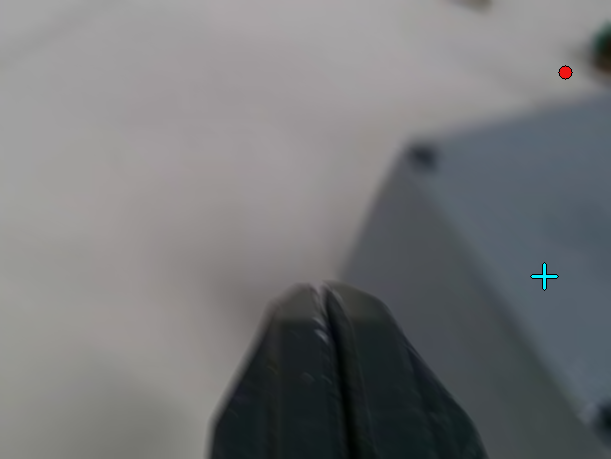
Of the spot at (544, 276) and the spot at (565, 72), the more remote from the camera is the spot at (565, 72).
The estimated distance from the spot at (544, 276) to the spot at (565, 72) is 194 mm.
